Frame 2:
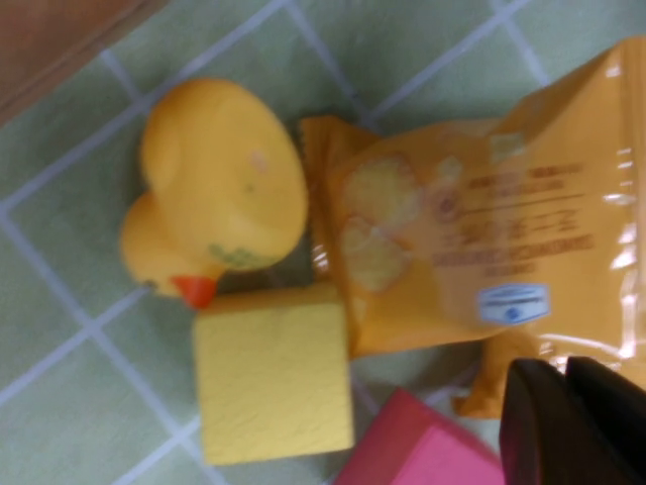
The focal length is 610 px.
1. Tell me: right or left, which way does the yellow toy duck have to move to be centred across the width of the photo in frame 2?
right
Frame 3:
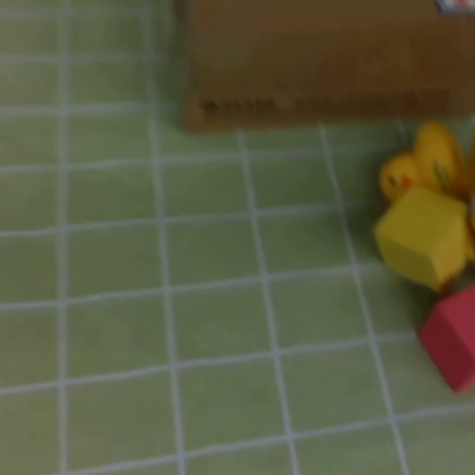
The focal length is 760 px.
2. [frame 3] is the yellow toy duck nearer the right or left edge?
right
